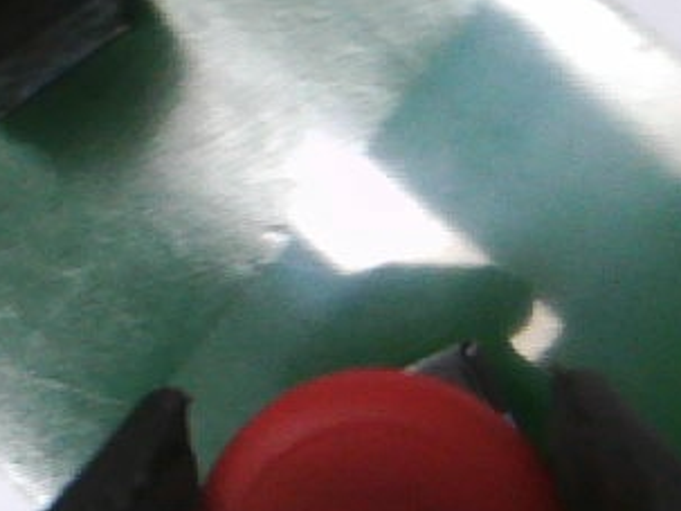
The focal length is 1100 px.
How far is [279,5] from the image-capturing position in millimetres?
225

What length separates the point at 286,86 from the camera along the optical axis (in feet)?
0.73

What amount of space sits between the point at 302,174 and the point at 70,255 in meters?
0.05

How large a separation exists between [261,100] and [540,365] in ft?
0.25

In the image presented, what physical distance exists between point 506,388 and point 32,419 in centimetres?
9.4

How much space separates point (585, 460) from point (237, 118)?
14.1cm

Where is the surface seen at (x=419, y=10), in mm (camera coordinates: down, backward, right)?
(-50, -223, 16)

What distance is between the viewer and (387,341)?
0.22m

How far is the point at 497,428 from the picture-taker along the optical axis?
10.8 centimetres

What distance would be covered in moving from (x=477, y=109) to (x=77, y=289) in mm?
88

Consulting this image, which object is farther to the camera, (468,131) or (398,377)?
(468,131)

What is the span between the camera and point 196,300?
0.22 meters

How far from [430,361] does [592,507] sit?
0.10 m

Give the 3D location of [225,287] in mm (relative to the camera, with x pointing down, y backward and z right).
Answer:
(6, -223, -23)

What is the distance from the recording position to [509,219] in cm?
22.0

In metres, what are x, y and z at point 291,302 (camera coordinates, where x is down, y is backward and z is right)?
(0.009, -0.222, -0.010)

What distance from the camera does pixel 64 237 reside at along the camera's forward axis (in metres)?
0.23

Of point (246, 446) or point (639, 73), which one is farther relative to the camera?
point (639, 73)

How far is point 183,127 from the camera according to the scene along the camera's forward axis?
224mm

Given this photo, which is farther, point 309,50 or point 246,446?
point 309,50

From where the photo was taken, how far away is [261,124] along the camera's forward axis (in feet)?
0.73
